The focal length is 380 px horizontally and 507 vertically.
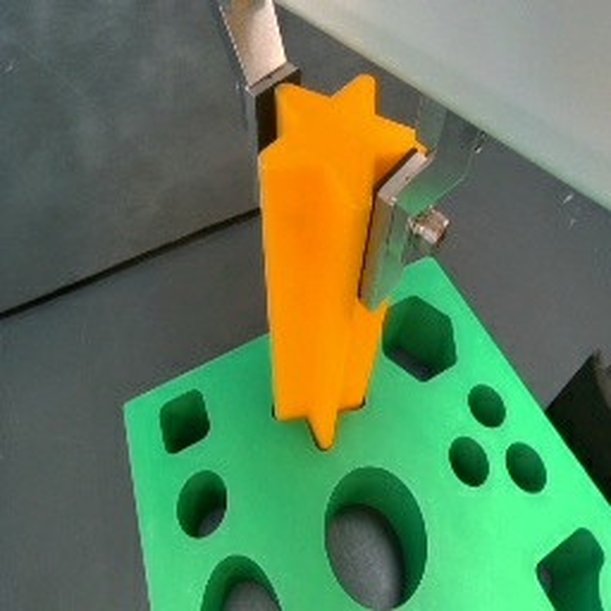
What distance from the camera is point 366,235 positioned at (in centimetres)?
11.9

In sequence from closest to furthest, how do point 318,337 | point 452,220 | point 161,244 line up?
point 318,337
point 161,244
point 452,220

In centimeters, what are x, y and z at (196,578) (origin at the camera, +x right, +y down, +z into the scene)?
(-5.0, 10.1, 18.4)

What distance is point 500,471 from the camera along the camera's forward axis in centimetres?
21.0

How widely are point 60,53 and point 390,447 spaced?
347 millimetres

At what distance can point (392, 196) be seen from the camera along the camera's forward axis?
0.108 meters

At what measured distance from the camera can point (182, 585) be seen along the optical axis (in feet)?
0.599

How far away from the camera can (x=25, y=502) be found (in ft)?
0.817

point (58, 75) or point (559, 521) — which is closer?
point (559, 521)

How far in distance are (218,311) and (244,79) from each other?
0.213 meters

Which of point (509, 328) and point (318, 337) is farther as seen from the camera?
point (509, 328)

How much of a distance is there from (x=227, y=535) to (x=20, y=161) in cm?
28.9

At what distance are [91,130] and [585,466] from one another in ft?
1.392

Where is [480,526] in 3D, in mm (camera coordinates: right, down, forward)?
(96, 86, 196)

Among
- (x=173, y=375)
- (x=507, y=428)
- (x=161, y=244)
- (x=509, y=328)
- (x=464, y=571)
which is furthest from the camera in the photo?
(x=161, y=244)

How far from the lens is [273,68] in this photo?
134mm

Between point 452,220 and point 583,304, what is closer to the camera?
point 583,304

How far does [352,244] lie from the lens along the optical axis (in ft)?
0.389

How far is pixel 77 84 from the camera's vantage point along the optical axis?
317 mm

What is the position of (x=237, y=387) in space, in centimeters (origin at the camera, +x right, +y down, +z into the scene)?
(-3.8, 3.8, 23.5)

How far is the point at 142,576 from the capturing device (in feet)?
0.750

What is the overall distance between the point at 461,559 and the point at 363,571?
0.062m

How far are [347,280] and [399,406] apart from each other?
0.121 metres
